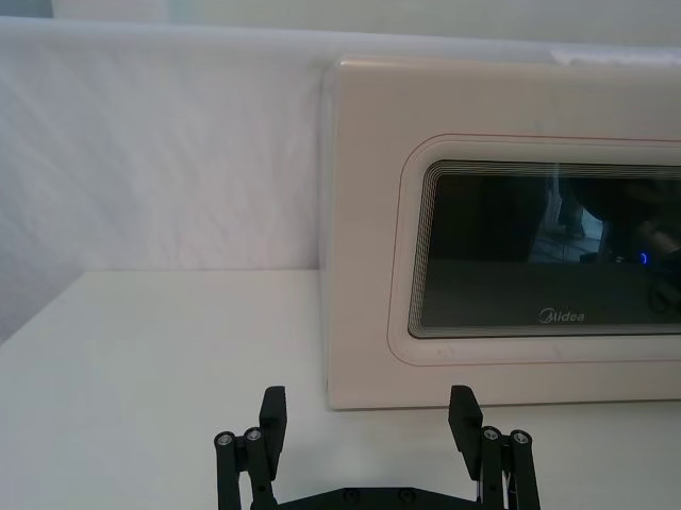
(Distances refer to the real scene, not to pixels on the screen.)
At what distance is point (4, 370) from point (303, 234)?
13.31 inches

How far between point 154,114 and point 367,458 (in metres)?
0.42

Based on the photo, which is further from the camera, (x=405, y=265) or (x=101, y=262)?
(x=101, y=262)

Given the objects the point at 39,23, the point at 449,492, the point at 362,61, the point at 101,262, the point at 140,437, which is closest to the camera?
the point at 362,61

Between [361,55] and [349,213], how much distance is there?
0.09 m

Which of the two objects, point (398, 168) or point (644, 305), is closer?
point (398, 168)

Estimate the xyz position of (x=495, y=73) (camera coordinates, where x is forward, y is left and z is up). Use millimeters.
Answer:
(224, -81, 97)

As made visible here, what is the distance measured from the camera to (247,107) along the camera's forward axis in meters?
0.49

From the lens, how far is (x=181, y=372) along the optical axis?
36.4 centimetres

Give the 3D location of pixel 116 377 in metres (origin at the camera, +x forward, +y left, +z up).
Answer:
(0.353, 0.192, -0.104)

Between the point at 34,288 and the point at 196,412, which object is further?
the point at 34,288

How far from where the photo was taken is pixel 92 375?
35.3 centimetres

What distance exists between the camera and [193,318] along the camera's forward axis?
44.5 centimetres

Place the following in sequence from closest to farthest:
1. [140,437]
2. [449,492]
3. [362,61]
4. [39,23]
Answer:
[362,61]
[449,492]
[140,437]
[39,23]

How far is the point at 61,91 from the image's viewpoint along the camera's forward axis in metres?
0.45

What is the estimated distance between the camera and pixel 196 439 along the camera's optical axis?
0.981 ft

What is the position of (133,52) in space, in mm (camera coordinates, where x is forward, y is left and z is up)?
(449, 226, 218)

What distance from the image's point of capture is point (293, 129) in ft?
1.66

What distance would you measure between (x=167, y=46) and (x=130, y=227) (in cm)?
21.9

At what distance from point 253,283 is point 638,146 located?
1.365 ft

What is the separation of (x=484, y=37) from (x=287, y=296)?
45.4cm

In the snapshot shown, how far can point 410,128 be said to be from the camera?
0.757 feet

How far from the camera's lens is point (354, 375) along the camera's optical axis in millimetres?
295
